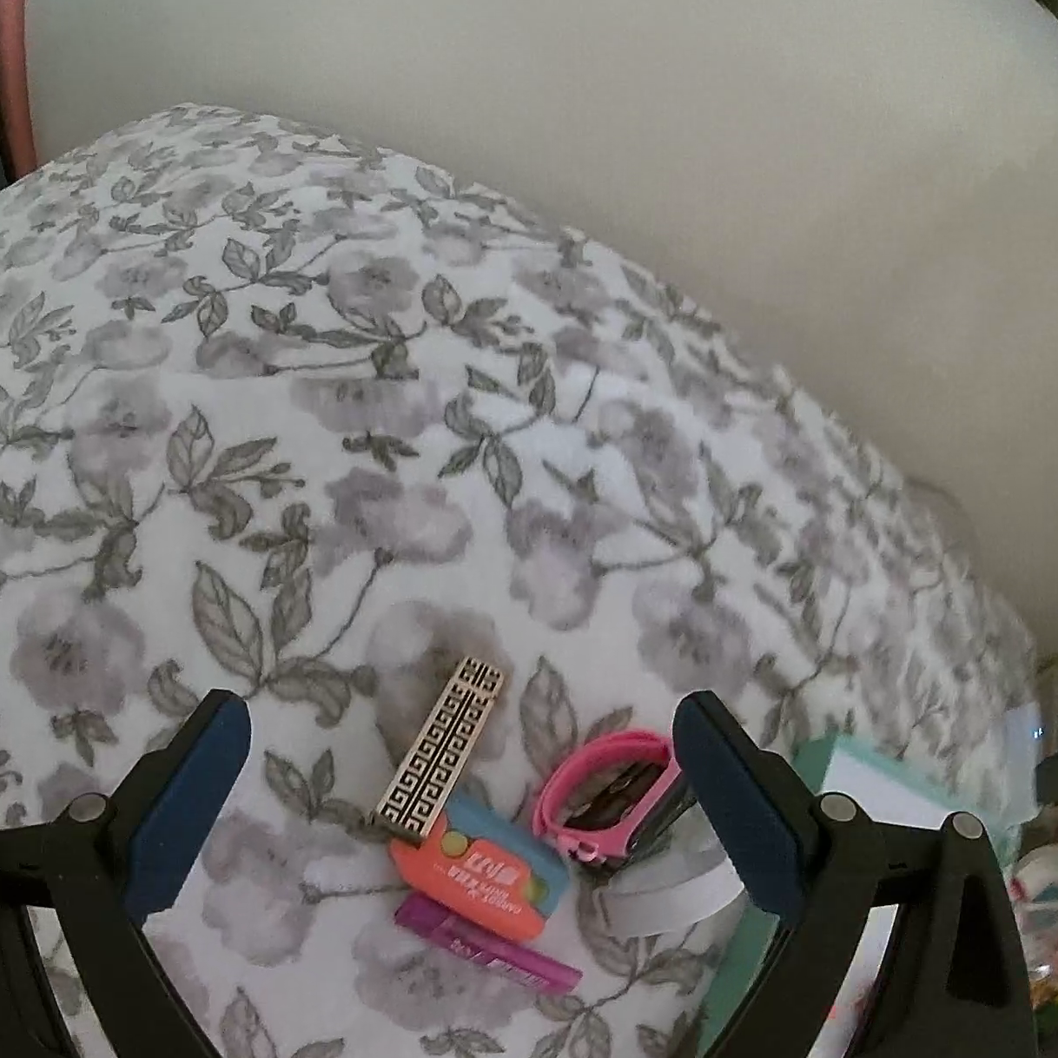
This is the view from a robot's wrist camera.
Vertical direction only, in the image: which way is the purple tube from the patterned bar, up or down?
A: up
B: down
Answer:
B
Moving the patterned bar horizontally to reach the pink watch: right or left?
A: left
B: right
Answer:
B
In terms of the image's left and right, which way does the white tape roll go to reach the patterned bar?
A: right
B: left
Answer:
B
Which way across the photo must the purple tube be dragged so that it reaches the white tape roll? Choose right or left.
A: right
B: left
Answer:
A
